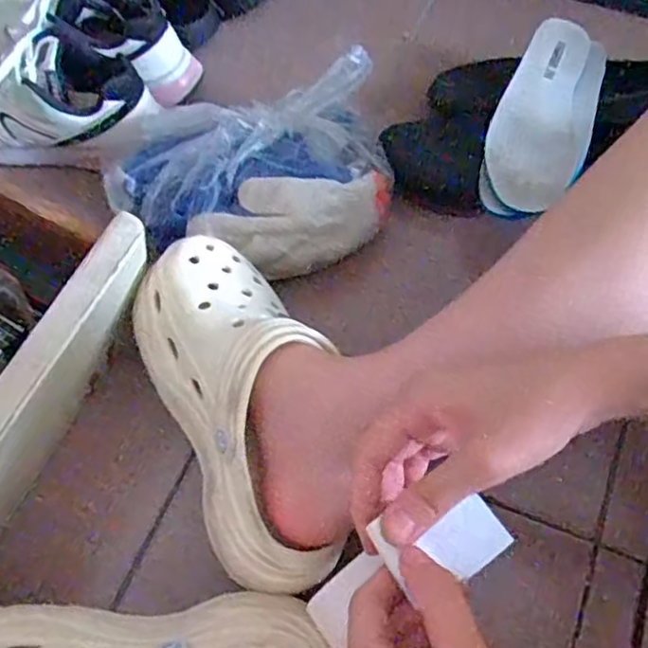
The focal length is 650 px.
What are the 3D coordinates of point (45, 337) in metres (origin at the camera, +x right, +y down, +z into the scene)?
(-0.177, 0.009, 0.415)

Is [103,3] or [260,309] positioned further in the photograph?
[103,3]

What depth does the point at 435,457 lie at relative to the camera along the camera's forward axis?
1.220 feet

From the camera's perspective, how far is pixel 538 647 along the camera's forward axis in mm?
450

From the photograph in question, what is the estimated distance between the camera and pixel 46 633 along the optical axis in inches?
15.10

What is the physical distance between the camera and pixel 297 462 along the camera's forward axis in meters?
0.411

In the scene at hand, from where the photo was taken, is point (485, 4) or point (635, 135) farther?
point (485, 4)

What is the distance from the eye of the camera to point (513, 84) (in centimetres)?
61.7

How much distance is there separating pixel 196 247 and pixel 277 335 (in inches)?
4.35

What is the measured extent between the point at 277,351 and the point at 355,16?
0.646 metres

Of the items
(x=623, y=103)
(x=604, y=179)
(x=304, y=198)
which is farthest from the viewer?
(x=623, y=103)

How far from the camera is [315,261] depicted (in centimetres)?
54.8

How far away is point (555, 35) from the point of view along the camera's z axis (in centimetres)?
63.4

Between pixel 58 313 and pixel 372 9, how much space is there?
656 millimetres

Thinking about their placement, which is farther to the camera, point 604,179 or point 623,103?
point 623,103

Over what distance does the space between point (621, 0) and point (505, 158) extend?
0.359 meters

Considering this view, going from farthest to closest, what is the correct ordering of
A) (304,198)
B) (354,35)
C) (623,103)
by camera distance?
(354,35) > (623,103) > (304,198)

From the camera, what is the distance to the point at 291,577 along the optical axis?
40.9 centimetres

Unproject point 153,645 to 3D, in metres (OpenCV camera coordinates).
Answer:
(-0.096, 0.182, 0.370)

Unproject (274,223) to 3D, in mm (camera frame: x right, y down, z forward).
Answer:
(-40, -81, 524)

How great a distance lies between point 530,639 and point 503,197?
338mm

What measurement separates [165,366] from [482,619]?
288mm

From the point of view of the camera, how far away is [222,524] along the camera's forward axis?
423mm
